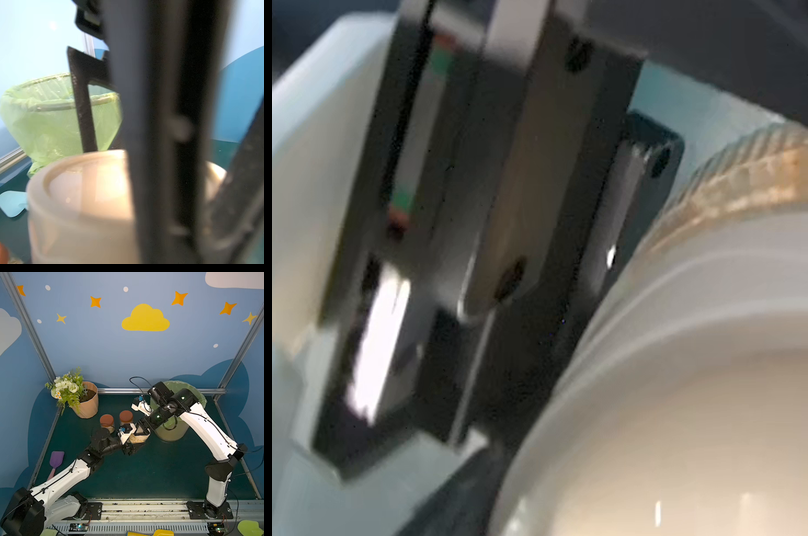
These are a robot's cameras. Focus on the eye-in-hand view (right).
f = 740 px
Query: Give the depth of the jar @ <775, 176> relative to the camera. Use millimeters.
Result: I'd estimate 107 millimeters.
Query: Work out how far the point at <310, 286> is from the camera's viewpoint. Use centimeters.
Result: Close to 13.1 centimeters.
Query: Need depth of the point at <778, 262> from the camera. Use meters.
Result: The point at <778, 262> sits about 0.084 meters away.
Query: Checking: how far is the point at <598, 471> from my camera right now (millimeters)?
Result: The point at <598, 471> sits about 91 millimeters away.
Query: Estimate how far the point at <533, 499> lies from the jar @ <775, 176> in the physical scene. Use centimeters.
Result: About 4.9 centimeters, straight-line.
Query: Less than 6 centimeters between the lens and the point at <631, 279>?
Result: Nope
